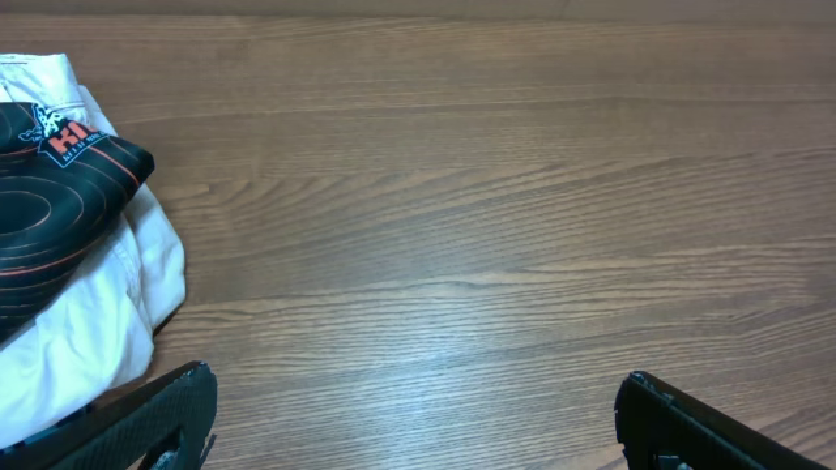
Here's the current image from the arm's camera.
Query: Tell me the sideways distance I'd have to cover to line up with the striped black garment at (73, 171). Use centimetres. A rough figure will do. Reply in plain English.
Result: The side offset from the fingertips to the striped black garment at (73, 171) works out to 23 centimeters to the left.
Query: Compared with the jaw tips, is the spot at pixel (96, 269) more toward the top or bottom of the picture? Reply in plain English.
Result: The spot at pixel (96, 269) is nearer the top of the picture than the jaw tips.
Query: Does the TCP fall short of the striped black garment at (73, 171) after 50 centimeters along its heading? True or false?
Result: false
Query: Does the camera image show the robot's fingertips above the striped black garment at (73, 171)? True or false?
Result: False.
